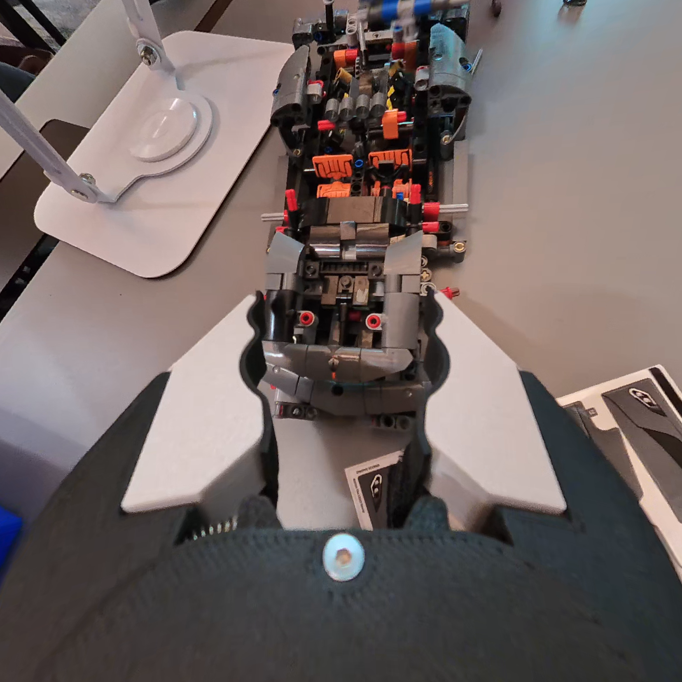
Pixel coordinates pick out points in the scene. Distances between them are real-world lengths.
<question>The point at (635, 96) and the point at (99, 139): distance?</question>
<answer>40 cm.</answer>
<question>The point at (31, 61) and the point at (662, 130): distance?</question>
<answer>184 cm.</answer>
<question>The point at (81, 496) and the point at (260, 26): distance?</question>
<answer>38 cm.</answer>
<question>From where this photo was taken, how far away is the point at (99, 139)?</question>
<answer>28 cm.</answer>
